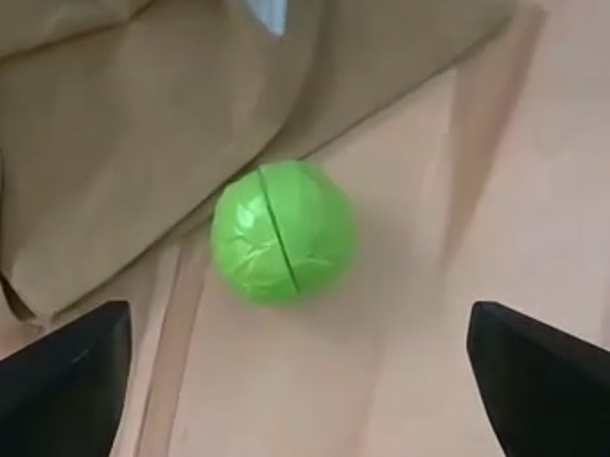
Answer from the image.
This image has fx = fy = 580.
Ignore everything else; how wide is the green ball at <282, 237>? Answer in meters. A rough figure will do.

roughly 0.05 m

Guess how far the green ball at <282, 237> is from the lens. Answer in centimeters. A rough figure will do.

roughly 20 cm

